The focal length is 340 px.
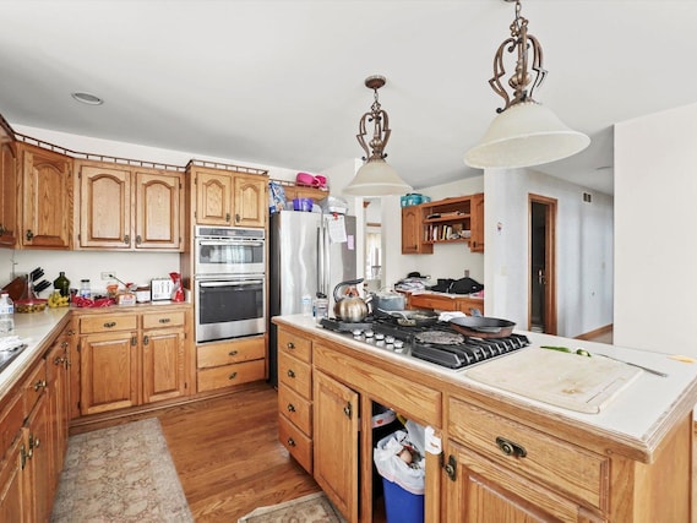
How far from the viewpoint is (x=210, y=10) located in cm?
152

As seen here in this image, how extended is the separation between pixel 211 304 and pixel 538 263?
5.17 metres

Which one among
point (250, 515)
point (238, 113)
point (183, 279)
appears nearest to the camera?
point (250, 515)

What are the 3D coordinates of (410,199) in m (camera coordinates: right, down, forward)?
(0.90, -0.91, 4.96)

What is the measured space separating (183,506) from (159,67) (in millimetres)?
2451

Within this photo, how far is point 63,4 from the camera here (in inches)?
56.8

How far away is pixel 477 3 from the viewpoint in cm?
153

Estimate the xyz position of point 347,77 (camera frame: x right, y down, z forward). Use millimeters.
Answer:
(-12, -1152, 2113)

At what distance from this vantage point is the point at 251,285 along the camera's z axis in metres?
3.25

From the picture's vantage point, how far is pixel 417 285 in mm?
4734

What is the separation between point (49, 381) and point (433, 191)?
4.86 metres

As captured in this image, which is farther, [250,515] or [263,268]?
[263,268]

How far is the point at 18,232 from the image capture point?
2327 mm

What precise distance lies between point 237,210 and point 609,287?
6.61 m

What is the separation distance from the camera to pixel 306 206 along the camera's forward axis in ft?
11.6

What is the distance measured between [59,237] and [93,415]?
1.45m

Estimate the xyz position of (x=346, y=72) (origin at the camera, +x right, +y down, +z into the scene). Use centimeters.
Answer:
(-2, -115, 206)

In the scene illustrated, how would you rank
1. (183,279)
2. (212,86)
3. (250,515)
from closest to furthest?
(250,515)
(212,86)
(183,279)

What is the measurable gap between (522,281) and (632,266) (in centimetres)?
130

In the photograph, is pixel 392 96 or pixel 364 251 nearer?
pixel 392 96

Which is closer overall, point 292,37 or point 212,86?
point 292,37

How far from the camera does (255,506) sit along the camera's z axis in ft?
5.68

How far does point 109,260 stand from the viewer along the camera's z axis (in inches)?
121
